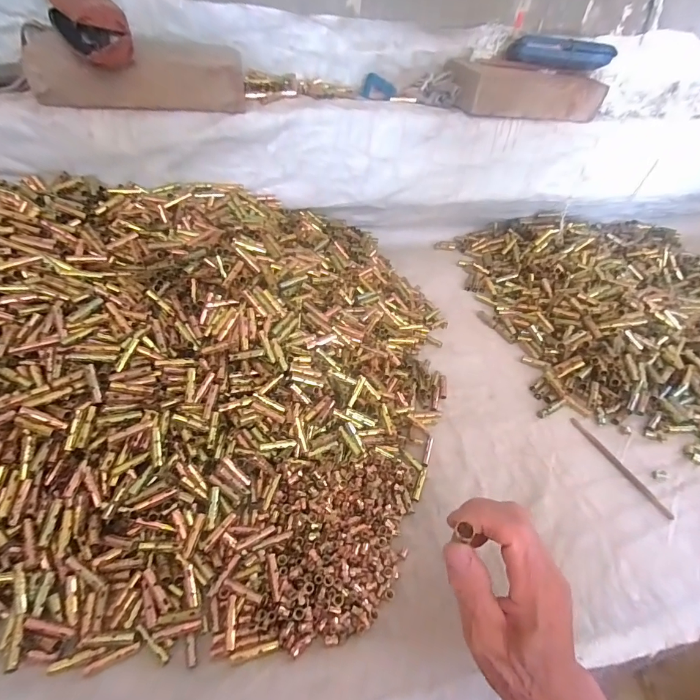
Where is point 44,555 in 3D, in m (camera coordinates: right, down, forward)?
(-0.265, 0.178, 0.330)

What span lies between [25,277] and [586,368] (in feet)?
2.301

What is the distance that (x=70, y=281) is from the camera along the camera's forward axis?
406mm

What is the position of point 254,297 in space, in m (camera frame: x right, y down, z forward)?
(-0.114, -0.062, 0.454)

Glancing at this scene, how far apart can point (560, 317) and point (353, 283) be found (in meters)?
0.340

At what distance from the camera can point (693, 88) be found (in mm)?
701

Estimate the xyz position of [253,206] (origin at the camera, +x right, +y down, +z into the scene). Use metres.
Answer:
(-0.139, -0.205, 0.543)

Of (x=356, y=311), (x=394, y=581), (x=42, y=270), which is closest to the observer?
(x=394, y=581)

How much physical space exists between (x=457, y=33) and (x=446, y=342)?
467 mm

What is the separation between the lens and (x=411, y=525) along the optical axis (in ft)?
1.333

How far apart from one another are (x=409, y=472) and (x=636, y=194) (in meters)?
0.730

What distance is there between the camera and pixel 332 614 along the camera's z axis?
0.339 meters

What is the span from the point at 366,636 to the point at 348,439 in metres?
0.180

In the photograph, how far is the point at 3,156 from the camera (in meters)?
0.498

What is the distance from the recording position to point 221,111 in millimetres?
487

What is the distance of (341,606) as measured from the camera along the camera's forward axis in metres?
0.344

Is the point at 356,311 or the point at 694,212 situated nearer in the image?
the point at 356,311

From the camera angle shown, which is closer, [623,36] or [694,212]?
[623,36]

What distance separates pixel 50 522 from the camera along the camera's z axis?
13.44 inches

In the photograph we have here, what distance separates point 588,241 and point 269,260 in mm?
605

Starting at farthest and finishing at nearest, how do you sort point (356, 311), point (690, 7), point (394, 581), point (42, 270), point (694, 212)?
point (694, 212), point (690, 7), point (356, 311), point (42, 270), point (394, 581)

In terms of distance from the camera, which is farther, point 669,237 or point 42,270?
point 669,237

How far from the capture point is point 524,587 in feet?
0.745
